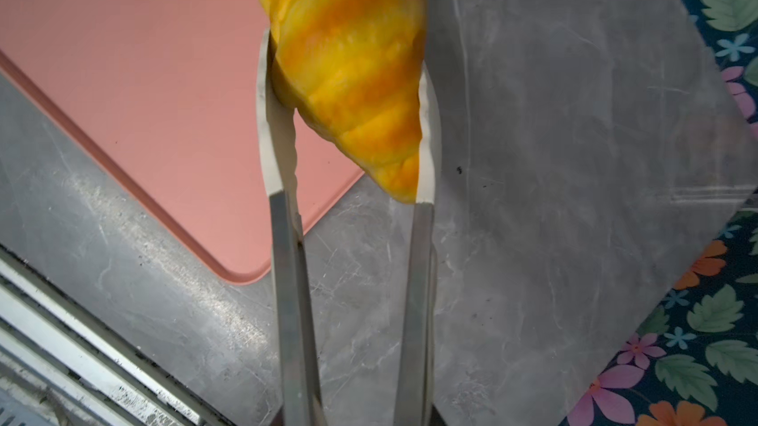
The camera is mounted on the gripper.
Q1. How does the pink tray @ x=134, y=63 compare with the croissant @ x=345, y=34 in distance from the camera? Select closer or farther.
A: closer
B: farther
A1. B

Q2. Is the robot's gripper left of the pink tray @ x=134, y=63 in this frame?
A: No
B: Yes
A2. A

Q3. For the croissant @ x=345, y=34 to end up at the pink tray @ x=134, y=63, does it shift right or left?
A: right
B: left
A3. B

